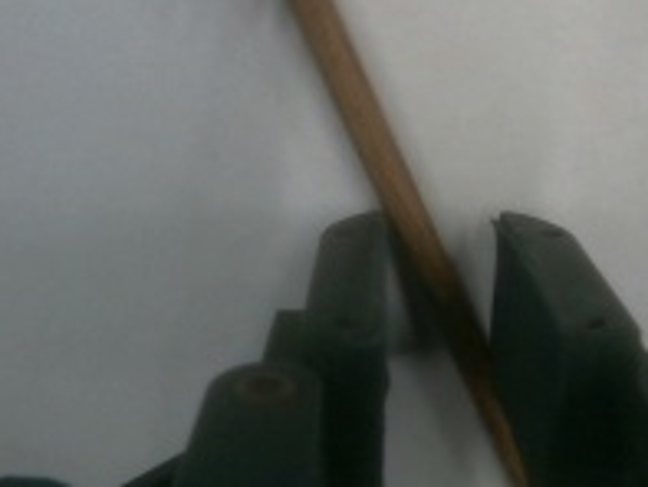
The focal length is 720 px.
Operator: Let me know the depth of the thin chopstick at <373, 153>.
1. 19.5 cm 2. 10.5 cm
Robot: 2.
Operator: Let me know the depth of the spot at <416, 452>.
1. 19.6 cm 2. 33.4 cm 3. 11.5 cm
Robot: 3.
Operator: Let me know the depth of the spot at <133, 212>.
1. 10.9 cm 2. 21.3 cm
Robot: 1.
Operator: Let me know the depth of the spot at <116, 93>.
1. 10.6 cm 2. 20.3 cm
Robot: 1.
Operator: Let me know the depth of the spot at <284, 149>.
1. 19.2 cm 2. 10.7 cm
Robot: 2.
